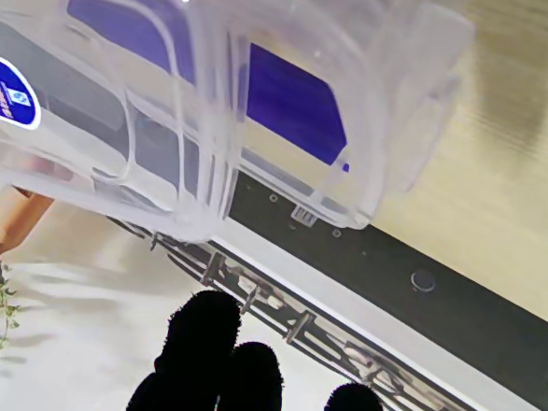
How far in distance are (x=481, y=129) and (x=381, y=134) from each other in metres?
0.133

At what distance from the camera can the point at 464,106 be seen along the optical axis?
0.707ft

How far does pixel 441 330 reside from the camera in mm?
500

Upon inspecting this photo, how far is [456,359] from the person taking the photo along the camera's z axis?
0.487m

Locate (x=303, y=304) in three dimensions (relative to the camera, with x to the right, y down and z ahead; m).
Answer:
(0.029, 0.103, 0.532)

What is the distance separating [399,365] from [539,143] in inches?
12.94

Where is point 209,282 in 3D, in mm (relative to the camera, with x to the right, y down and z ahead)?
(-73, 87, 571)

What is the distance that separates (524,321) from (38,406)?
50.5 centimetres

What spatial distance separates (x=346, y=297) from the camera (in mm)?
525

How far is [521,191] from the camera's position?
9.91 inches

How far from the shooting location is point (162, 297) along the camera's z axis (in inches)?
22.34

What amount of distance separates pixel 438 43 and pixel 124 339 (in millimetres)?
516

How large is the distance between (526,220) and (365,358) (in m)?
0.262

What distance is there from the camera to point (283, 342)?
0.523 metres

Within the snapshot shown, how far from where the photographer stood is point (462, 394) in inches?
18.57

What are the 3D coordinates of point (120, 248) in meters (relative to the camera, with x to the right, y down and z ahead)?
(-0.190, 0.052, 0.613)

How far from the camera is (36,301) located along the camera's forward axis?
0.597 meters
